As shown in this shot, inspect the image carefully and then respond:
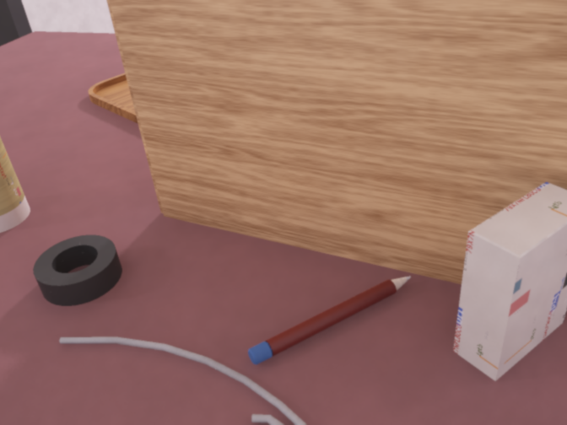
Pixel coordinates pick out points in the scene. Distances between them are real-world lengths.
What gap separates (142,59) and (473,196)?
0.788 feet

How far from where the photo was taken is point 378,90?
1.042ft

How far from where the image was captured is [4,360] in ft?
1.138

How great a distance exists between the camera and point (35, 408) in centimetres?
31.4

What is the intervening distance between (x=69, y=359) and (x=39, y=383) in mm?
21

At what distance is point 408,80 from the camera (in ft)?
1.005

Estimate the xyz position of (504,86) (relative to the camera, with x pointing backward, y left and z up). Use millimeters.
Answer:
(-285, -115, 66)

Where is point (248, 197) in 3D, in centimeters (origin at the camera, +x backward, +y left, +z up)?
(-41.1, 2.6, 1.1)

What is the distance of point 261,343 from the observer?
32.6 centimetres

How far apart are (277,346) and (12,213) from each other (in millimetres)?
279

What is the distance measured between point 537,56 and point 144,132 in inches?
10.94

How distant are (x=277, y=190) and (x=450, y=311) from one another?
0.471ft

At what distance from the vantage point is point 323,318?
13.34 inches

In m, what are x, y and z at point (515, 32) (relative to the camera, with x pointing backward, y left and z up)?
(-0.269, -0.114, 0.089)

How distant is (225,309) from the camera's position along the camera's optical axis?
1.206 feet

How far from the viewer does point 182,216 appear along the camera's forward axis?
1.498 feet

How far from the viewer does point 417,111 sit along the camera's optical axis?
1.031 feet
